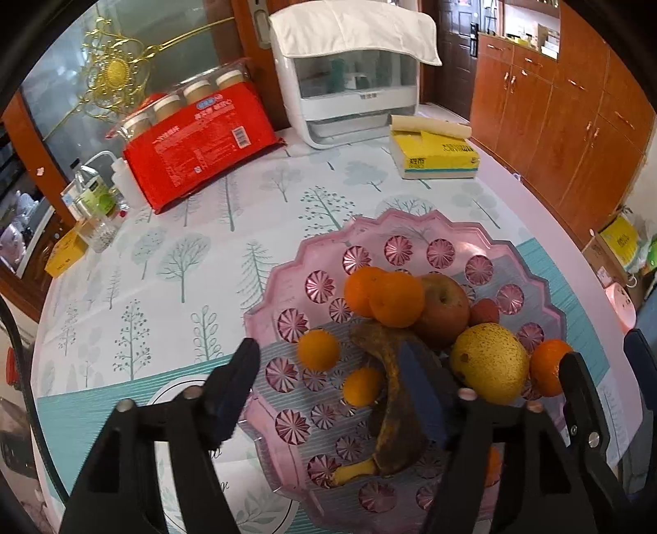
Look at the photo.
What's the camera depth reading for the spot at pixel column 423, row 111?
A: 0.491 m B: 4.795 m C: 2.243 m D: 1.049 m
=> C
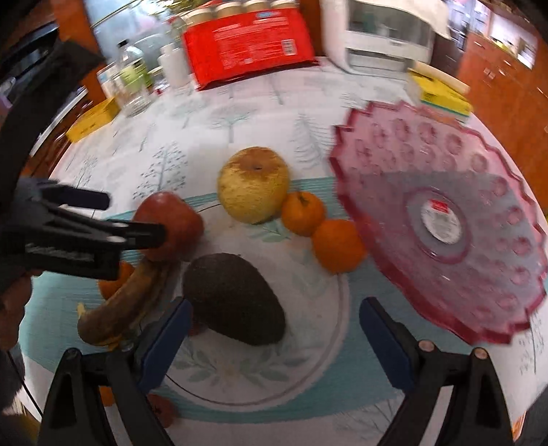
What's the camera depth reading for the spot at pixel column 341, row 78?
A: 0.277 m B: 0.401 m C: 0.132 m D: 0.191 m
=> B
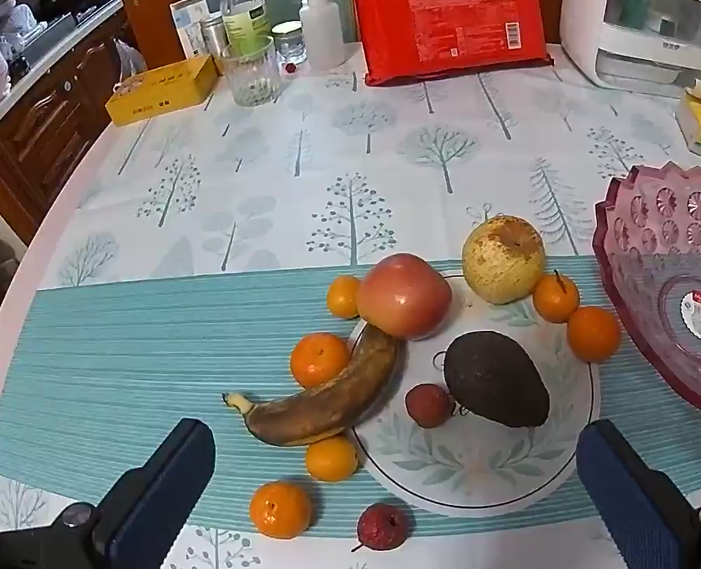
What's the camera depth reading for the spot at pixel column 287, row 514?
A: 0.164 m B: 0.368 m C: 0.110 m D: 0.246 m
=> D
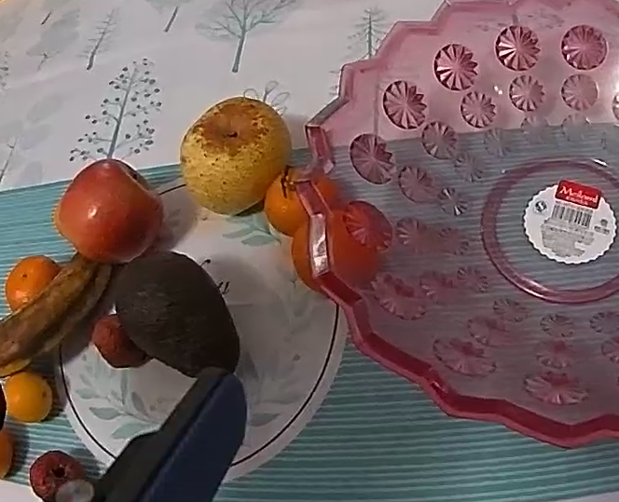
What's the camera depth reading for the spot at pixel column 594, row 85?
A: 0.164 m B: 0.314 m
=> B
